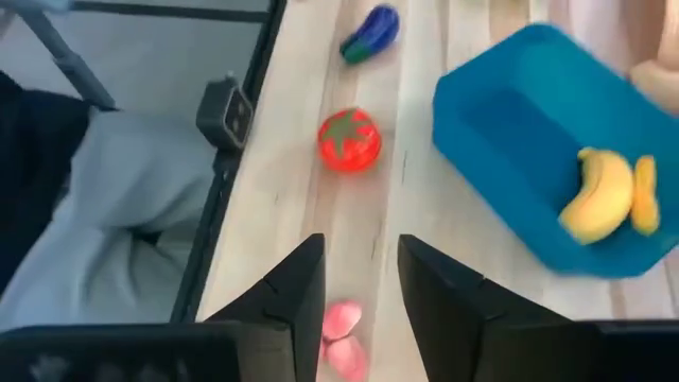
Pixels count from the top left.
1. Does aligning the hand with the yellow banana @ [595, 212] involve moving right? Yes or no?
yes
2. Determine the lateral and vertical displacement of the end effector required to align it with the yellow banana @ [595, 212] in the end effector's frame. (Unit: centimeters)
It's 18.4 cm right and 5.0 cm down in the gripper's frame.
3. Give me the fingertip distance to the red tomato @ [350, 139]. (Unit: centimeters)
Something like 17.7 cm.
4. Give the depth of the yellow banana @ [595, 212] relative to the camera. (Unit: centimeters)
That's 25.7 cm.
